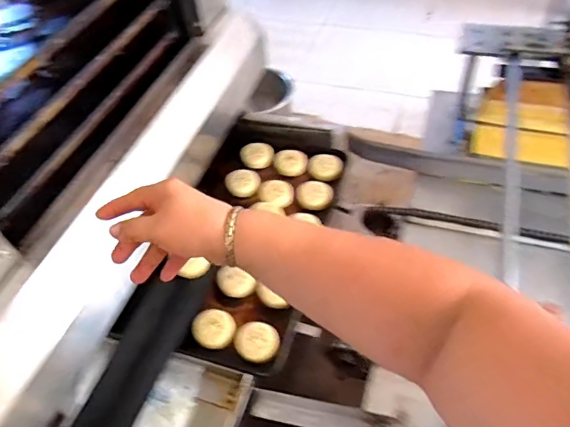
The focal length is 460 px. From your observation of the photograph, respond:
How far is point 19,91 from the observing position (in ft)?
2.71

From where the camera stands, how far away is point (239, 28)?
109.5 centimetres

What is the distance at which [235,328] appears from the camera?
0.87 metres

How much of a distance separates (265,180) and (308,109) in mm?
1584

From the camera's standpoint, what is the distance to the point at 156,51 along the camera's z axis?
3.117ft

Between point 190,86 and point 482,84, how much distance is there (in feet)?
2.45

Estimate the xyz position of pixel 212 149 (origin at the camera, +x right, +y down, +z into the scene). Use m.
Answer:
(-0.176, -0.157, 1.122)

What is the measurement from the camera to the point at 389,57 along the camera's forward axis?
249.6 centimetres

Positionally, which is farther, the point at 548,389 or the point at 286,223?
the point at 286,223

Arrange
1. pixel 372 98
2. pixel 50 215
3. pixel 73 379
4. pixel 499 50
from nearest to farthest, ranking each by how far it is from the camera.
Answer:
pixel 50 215, pixel 73 379, pixel 499 50, pixel 372 98

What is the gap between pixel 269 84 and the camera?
6.473ft

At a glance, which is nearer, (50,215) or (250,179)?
(50,215)

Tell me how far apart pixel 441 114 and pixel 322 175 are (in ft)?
1.31

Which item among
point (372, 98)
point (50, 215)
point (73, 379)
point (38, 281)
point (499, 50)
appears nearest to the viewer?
point (38, 281)

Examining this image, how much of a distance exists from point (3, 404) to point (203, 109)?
2.013 feet

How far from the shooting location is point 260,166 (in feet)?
3.77

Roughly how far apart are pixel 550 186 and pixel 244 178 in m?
0.70

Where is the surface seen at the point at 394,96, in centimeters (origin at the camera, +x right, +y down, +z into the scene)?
(54.2, -58.5, 226.8)

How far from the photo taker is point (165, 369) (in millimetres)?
846

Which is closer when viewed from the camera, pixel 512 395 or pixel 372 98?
pixel 512 395

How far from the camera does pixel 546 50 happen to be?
3.307 feet

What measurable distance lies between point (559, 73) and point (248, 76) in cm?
69.1

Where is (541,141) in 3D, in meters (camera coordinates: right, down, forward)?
(0.589, -0.167, 1.044)
